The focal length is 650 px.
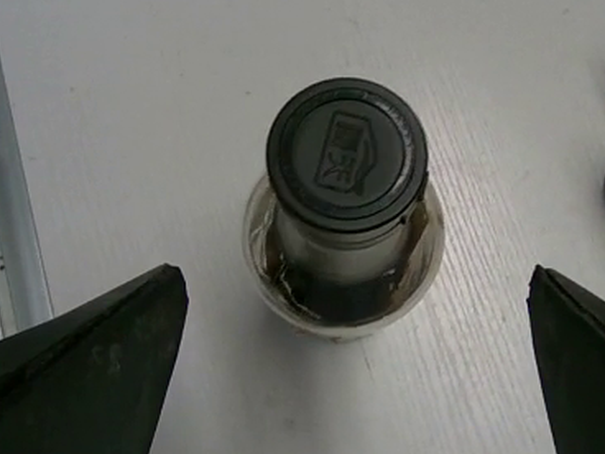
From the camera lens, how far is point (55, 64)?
0.401 metres

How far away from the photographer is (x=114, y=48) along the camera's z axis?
1.314 feet

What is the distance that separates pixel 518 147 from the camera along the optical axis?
374 mm

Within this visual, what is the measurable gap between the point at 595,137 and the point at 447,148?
92 mm

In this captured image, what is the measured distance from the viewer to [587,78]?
379mm

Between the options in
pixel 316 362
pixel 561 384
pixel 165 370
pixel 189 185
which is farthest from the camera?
pixel 189 185

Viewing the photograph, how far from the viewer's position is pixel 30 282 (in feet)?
1.237

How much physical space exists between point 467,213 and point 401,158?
0.253 meters

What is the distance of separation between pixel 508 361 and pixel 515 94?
0.160m

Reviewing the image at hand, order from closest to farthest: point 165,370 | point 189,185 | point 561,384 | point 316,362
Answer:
point 561,384 → point 165,370 → point 316,362 → point 189,185

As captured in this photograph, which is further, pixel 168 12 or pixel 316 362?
pixel 168 12

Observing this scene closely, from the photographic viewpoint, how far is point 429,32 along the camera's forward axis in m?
0.391

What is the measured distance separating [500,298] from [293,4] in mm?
218

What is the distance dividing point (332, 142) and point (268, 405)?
0.253 m

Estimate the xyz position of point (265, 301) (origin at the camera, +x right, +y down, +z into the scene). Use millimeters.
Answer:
(-20, 42, 366)

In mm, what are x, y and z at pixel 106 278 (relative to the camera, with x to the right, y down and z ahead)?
(-108, 29, 374)

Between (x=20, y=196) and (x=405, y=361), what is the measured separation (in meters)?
0.237

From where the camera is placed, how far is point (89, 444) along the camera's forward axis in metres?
0.109

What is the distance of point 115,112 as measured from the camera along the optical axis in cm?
39.2

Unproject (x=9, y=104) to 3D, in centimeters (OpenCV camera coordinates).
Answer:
(-17.1, -7.2, 39.8)

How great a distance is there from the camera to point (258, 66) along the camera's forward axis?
0.393 meters

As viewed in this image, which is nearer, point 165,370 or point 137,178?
point 165,370

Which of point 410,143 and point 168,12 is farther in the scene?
point 168,12
